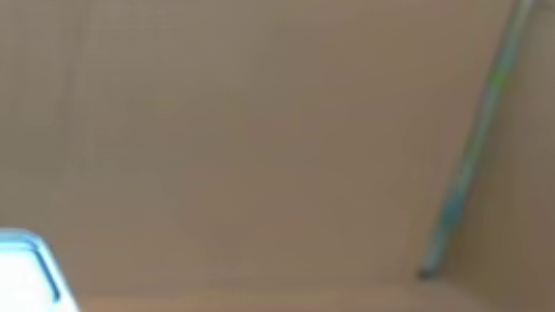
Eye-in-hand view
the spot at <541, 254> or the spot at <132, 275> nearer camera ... The spot at <132, 275>.
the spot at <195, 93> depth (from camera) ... 76.4 cm.
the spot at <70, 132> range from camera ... 68.3 cm.
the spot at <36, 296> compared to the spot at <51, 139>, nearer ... The spot at <36, 296>.
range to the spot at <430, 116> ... 103.2 cm.
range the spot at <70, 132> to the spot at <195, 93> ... 15.3 cm.
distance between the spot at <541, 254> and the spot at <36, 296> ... 76.7 cm.
